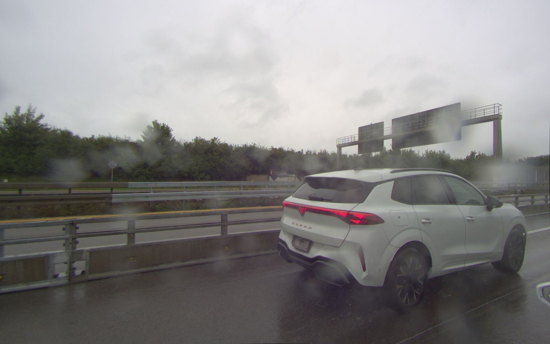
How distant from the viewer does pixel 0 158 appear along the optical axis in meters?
27.7

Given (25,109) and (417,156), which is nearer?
(25,109)

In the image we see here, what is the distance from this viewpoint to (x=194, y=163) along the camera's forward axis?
3725cm

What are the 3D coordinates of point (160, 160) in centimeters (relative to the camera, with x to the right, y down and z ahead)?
(-1456, -167, 3533)

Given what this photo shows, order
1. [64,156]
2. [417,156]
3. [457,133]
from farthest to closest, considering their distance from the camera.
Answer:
[417,156] → [457,133] → [64,156]

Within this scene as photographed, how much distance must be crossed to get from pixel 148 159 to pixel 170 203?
24855mm

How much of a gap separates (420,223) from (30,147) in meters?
37.9

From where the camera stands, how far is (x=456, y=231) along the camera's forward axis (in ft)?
12.0

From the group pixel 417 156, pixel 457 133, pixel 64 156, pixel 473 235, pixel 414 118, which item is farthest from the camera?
pixel 417 156

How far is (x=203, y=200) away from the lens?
12.8 meters

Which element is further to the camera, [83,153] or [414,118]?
[414,118]

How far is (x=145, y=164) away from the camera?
34058 millimetres

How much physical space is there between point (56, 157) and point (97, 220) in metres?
27.8

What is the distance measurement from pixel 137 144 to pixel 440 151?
64808 millimetres

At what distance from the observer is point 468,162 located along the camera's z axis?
72.4 metres

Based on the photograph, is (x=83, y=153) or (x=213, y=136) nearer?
(x=83, y=153)

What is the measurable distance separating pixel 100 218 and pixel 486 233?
1017cm

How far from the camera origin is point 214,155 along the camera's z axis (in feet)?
128

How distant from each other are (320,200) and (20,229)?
8.54 m

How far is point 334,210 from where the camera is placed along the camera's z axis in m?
2.80

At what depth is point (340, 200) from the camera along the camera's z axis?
2.88 metres

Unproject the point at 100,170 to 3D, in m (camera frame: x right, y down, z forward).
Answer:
(-19.94, -0.33, 31.76)

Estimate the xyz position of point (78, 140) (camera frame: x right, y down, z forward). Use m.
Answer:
(-22.02, -3.55, 31.28)
